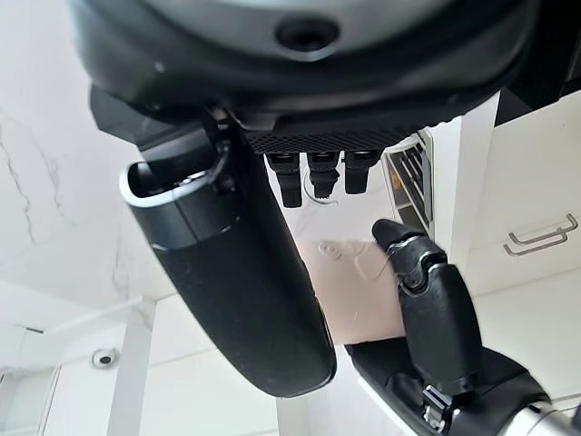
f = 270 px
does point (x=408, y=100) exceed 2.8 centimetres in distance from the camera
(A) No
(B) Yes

B

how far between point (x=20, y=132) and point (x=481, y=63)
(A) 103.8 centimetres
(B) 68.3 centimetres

A

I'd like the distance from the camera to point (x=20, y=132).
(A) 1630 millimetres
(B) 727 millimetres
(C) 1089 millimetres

B

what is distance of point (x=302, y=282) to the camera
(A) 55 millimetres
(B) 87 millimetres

B

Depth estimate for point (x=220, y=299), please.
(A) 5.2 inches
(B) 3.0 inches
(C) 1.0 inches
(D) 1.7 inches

B

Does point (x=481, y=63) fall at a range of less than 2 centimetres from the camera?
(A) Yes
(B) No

B

